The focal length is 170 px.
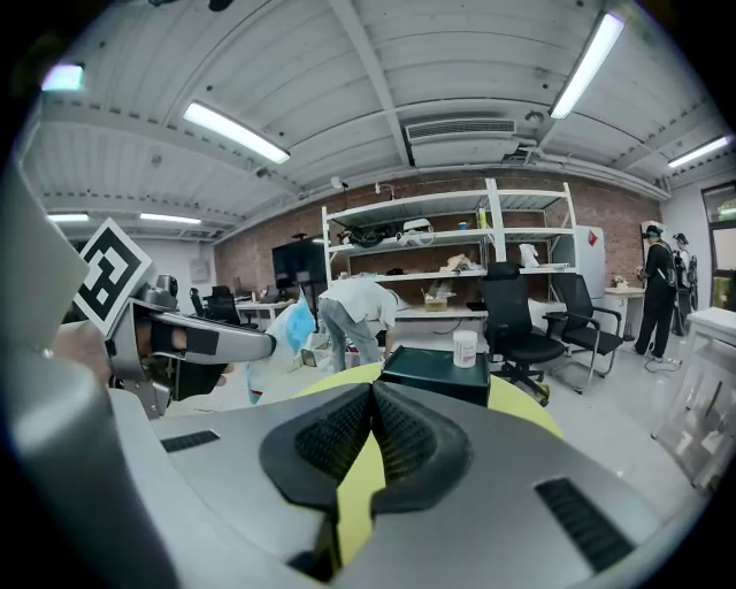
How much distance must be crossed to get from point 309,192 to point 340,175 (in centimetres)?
64.8

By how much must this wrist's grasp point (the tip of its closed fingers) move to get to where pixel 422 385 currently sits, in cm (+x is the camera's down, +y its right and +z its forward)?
(15.8, 12.8, 27.0)

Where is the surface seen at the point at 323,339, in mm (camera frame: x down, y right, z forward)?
(569, -620, 2206)

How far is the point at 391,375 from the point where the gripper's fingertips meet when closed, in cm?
33.7

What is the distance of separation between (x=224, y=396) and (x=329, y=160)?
3555 millimetres

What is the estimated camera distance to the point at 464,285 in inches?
91.22

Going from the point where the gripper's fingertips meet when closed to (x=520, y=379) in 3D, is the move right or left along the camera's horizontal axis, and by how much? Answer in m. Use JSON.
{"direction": "right", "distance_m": 1.301}

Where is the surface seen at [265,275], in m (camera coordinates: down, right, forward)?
(-0.467, -2.355, 3.517)

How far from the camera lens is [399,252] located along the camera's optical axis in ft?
8.44

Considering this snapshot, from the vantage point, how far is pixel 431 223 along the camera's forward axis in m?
2.37

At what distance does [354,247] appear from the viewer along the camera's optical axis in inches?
81.83

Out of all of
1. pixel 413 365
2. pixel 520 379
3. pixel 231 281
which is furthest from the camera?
pixel 231 281

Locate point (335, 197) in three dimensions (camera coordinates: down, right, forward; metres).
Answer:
(-1.752, -0.633, 2.805)

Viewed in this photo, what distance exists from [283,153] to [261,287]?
2.87 metres

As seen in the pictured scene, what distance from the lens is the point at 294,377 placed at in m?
1.92

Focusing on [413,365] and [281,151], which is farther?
[281,151]

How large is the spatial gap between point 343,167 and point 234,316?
320.9 cm

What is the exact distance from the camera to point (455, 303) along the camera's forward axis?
7.553ft

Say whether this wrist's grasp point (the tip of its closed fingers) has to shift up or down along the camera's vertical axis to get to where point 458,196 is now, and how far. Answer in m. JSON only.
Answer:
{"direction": "up", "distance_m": 1.163}

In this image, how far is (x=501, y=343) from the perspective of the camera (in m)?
1.24

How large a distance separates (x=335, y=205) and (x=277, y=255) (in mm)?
1338

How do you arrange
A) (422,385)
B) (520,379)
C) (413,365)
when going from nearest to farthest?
(422,385), (413,365), (520,379)

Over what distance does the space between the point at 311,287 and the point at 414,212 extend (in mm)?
1950

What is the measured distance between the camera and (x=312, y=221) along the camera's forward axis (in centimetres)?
299.3

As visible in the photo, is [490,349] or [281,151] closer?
[490,349]

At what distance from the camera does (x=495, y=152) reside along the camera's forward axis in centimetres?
167.3

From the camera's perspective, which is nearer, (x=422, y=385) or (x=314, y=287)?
(x=422, y=385)
